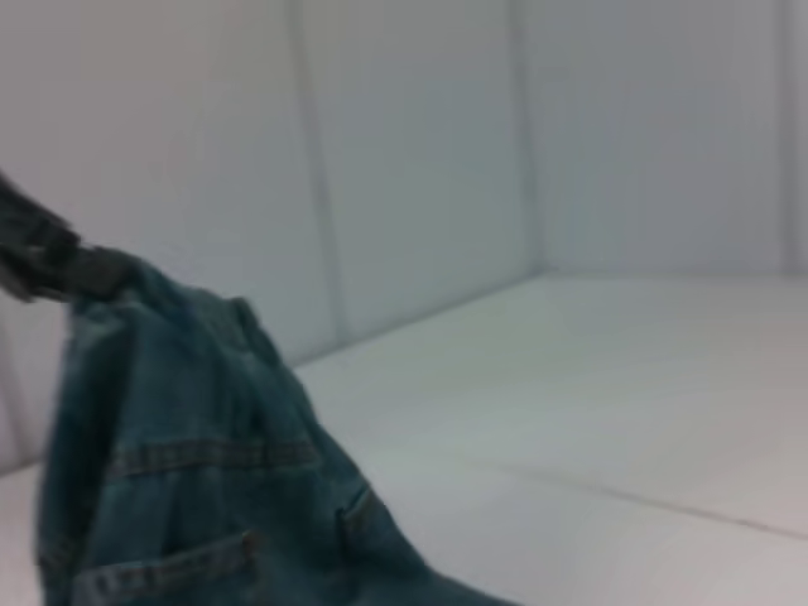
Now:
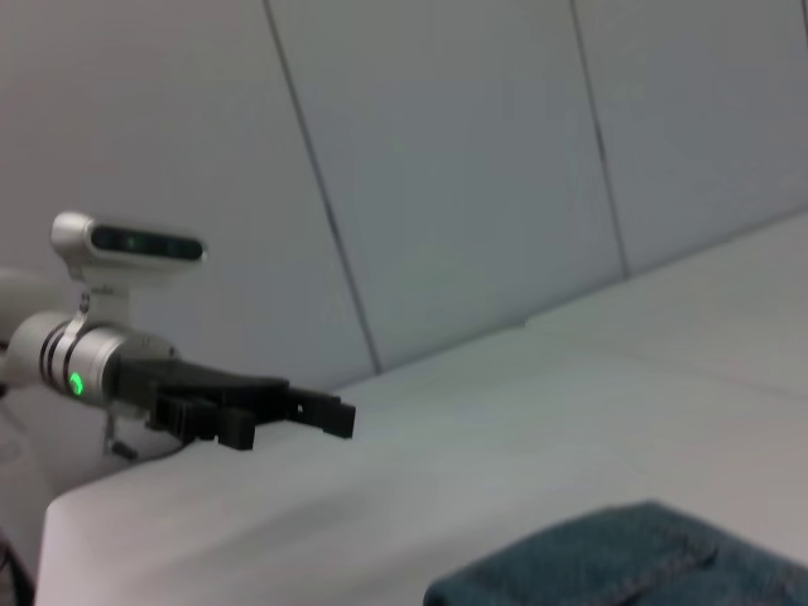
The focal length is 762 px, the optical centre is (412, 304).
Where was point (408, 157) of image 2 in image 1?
[94, 186]
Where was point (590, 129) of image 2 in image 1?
[317, 182]
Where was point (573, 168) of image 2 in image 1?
[299, 223]
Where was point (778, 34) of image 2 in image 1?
[500, 114]
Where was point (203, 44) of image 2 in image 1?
out of view
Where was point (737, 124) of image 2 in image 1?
[464, 197]
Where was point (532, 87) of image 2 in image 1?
[253, 127]
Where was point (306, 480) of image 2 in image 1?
out of view
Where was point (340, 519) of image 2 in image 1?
out of view
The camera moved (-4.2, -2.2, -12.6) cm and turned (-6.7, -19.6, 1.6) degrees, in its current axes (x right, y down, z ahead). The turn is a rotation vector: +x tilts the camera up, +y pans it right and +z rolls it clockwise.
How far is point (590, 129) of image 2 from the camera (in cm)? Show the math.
Match in image 1: (317, 182)
Lens distortion: small
Without the rotation = (317, 182) rotated by (6.7, 19.6, -1.6) degrees = (577, 84)
Shift in y = 84 − 129 = -45 px
Pixels from centre = 84 − 304 = -220 px
Depth = (focal length × move down − pixels from centre × move ahead) / shift = (762 × (-2.2) − (-220) × (-12.6)) / (-45) = (-1676.4 − 2772) / (-45) = -4448.4 / (-45) = 98.9 cm
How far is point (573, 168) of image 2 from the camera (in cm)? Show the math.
Match in image 1: (299, 223)
Lens distortion: small
Without the rotation = (299, 223) rotated by (6.7, 19.6, -1.6) degrees = (559, 129)
Shift in y = 129 − 168 = -39 px
Pixels from centre = 129 − 304 = -175 px
Depth = (focal length × move down − pixels from centre × move ahead) / shift = (762 × (-2.2) − (-175) × (-12.6)) / (-39) = (-1676.4 − 2205) / (-39) = -3881.4 / (-39) = 99.5 cm
